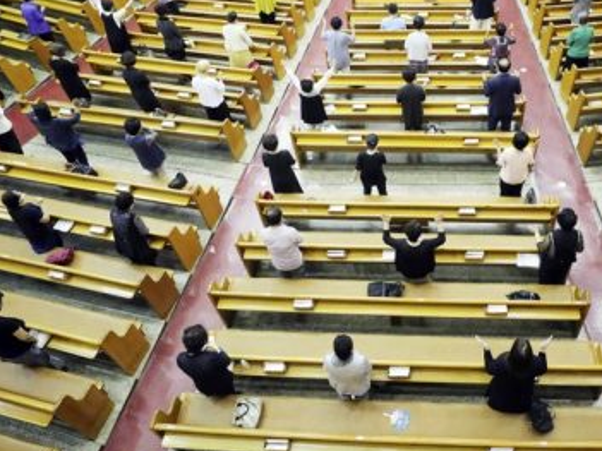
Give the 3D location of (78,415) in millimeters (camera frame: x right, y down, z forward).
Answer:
(-2002, 1753, 5631)

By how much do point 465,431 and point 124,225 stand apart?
13.4 feet

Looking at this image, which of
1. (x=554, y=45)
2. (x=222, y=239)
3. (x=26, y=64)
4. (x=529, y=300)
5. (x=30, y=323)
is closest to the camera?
(x=529, y=300)

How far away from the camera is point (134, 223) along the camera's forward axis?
628 centimetres

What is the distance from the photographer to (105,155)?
30.4 feet

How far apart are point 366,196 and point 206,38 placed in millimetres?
5676

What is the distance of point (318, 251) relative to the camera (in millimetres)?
6514

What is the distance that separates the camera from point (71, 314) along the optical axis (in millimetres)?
6434

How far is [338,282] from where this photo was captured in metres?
6.11

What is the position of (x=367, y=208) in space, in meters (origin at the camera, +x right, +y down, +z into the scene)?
(0.89, -0.23, 6.79)

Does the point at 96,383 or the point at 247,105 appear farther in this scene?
the point at 247,105

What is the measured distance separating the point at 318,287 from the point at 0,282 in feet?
13.5

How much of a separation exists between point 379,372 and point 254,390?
1.48 metres

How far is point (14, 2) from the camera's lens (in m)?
12.7

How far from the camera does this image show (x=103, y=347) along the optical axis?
19.3 ft

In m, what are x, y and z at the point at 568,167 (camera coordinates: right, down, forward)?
(4.00, -0.86, 7.34)

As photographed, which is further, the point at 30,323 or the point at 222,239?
the point at 222,239

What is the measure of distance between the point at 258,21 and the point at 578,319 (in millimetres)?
8505

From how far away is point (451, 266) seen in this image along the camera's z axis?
6.48 meters

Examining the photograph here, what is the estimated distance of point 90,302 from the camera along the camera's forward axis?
23.3 ft

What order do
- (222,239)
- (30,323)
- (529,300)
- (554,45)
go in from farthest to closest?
(554,45) > (222,239) > (30,323) > (529,300)

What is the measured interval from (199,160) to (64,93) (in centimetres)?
341

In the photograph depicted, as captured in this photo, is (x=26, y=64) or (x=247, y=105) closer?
(x=247, y=105)
